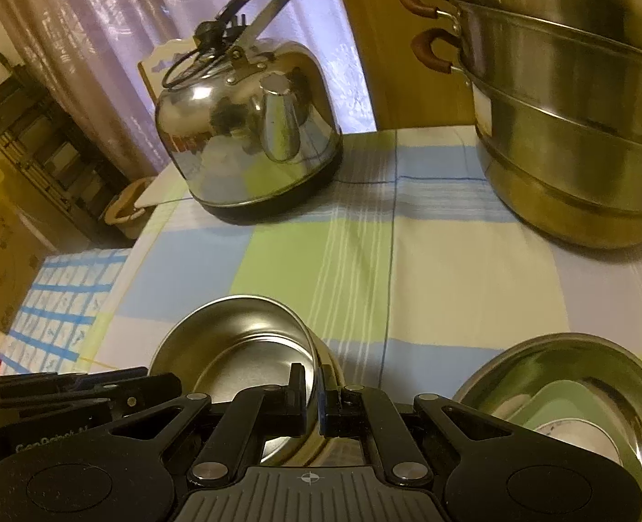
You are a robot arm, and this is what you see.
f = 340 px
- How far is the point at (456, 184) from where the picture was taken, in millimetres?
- Estimated at 379 mm.
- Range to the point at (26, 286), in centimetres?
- 108.9 cm.
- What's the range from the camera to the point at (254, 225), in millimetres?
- Roughly 425 mm.
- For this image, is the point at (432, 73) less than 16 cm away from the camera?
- No
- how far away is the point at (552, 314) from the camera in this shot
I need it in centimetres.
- About 24.7 cm.
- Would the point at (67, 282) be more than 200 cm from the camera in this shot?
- No
